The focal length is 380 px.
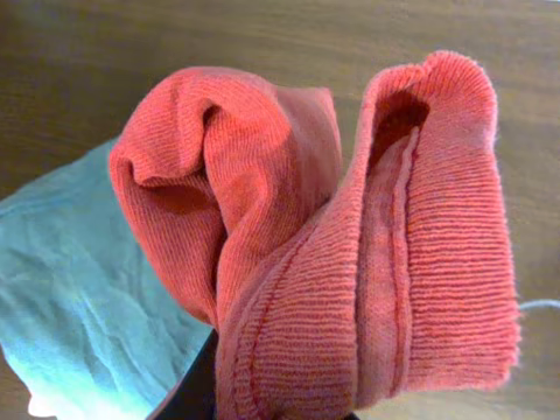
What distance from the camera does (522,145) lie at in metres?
0.396

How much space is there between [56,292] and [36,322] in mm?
24

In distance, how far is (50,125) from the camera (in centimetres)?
39.4

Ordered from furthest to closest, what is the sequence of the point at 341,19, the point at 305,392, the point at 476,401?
the point at 341,19 > the point at 476,401 > the point at 305,392

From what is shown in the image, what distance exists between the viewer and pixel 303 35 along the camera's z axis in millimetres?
420

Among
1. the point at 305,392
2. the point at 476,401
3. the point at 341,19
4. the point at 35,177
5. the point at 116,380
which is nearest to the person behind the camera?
the point at 305,392

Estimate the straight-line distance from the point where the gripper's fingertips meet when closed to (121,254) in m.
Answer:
0.198

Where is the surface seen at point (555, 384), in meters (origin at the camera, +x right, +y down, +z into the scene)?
(0.248, 0.157, 0.350)

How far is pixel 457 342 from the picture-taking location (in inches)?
2.54

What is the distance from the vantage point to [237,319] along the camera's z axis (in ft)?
0.236

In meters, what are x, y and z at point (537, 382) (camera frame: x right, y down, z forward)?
(0.232, 0.155, 0.350)

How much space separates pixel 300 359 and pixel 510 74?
456mm

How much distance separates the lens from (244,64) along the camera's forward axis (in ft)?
1.354

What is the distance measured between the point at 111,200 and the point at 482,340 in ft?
0.853

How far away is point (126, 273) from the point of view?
26.0 cm

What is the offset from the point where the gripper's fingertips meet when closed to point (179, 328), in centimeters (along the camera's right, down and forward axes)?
(-6.3, 4.7, 16.0)

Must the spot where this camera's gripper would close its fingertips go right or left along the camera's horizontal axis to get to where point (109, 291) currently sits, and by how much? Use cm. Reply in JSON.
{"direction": "left", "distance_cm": 11.3}

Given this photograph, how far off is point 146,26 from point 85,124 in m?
0.132

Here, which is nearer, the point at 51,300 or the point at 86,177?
the point at 51,300

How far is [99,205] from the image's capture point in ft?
0.881

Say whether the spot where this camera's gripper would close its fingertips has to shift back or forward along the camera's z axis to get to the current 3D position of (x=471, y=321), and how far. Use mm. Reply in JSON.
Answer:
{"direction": "back", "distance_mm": 31}

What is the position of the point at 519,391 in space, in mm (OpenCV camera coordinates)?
(215, 163, 348)

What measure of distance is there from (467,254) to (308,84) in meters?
0.370

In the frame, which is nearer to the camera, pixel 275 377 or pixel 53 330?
pixel 275 377

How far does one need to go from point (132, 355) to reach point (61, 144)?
0.839ft

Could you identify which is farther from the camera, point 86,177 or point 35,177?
point 35,177

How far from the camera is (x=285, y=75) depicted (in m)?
0.410
